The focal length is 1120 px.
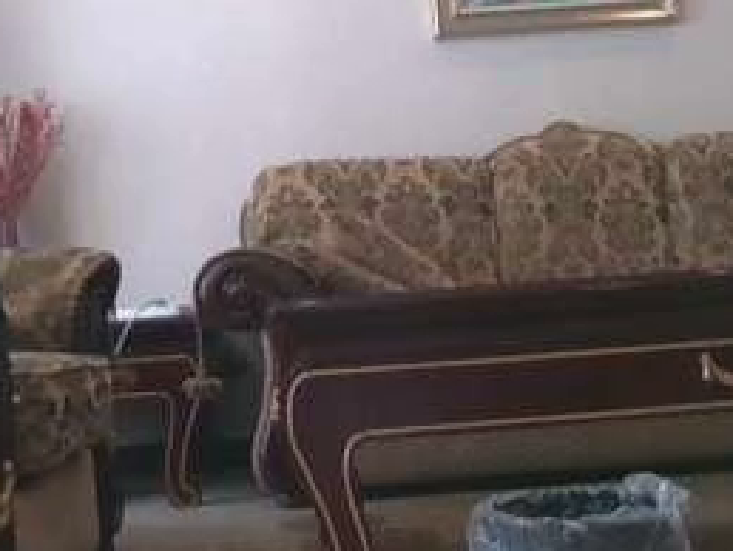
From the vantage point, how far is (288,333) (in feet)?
4.867

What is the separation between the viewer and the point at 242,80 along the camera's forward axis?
3.670 m

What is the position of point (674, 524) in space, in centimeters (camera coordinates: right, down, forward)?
(30.6, 24.9, 110.6)

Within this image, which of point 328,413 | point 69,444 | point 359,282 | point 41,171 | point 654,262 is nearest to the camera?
point 328,413

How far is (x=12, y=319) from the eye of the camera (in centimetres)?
208.3

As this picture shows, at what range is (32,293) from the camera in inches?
84.02

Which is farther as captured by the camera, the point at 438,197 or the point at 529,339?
the point at 438,197

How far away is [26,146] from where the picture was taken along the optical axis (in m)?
3.544

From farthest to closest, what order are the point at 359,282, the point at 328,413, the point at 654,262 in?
the point at 654,262, the point at 359,282, the point at 328,413

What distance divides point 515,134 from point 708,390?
2193 mm

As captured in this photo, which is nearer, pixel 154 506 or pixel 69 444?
pixel 69 444

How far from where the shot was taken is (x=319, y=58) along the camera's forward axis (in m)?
3.686

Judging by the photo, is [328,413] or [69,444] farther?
[69,444]

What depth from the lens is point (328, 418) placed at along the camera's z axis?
5.166ft

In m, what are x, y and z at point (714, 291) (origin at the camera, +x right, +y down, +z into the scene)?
(0.462, 0.024, 1.515)

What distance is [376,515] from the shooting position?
248.8cm

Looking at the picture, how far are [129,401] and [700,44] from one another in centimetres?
217.7

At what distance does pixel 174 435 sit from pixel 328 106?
1334mm

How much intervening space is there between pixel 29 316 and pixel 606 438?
1.381m

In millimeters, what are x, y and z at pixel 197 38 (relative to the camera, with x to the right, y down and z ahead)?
(-547, -754, 3667)

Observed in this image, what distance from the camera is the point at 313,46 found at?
3.686 meters

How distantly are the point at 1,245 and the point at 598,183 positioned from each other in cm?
181.4

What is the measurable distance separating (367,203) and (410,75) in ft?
1.833
